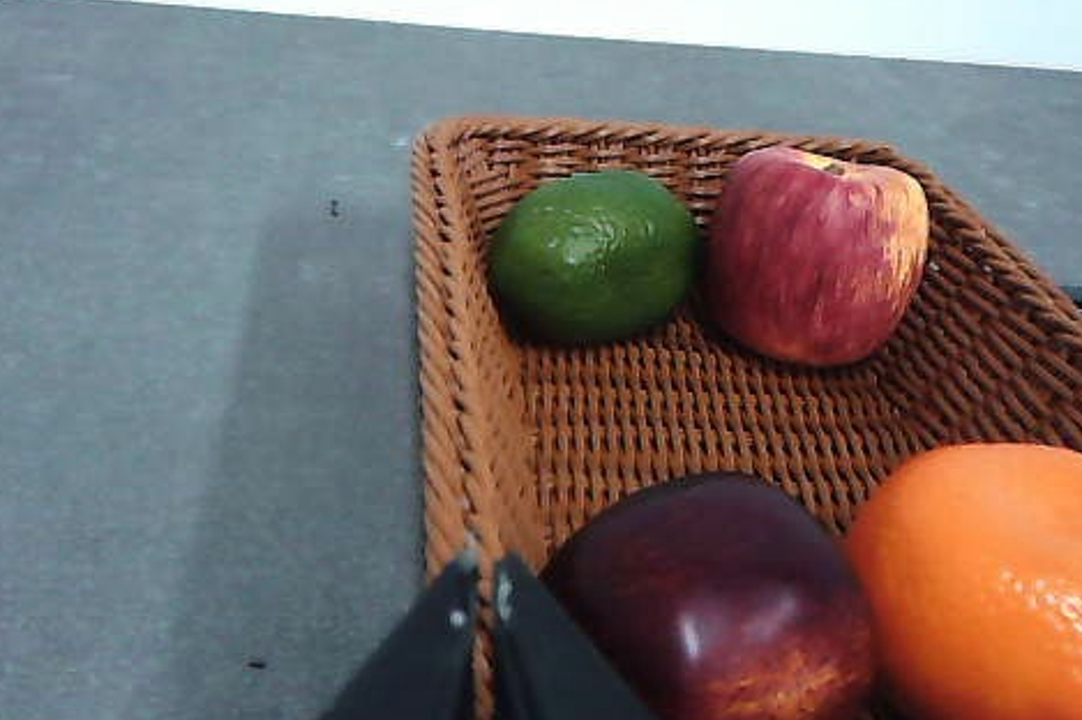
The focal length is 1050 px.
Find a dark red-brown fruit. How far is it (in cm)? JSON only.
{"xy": [720, 617], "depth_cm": 19.5}
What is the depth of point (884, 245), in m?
0.333
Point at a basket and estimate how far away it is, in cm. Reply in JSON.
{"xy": [695, 411], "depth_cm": 34.3}
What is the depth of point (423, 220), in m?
0.324
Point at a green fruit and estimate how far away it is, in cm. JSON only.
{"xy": [594, 257], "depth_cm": 33.5}
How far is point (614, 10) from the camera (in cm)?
71.6
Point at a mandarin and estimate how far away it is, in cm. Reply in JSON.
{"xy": [1027, 605], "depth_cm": 20.6}
